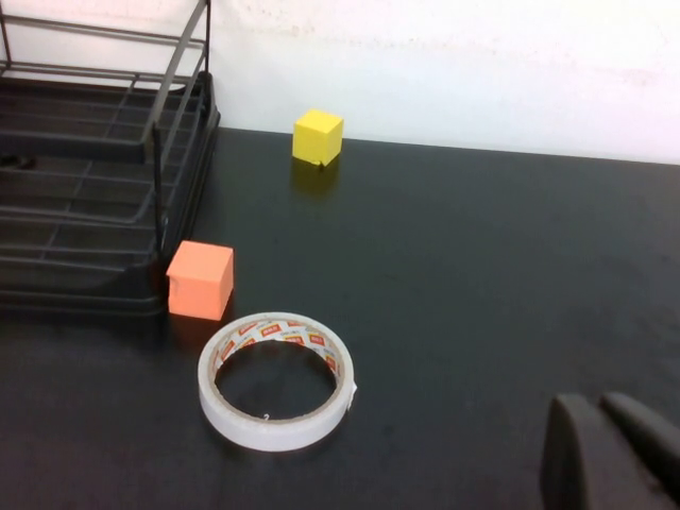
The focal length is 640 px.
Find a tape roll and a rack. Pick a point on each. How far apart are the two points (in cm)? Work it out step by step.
Tape roll: pixel (266, 435), depth ~ 37.3 cm
Rack: pixel (83, 231), depth ~ 49.6 cm
Offset across the image ~ 19.8 cm
Depth offset = 49.6 - 37.3 = 12.3 cm
Total distance = sqrt(offset across the image**2 + depth offset**2) = sqrt(19.8**2 + 12.3**2) = 23.3 cm
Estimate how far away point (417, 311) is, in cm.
48.8
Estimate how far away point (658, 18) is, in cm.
62.8
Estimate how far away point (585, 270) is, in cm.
55.0
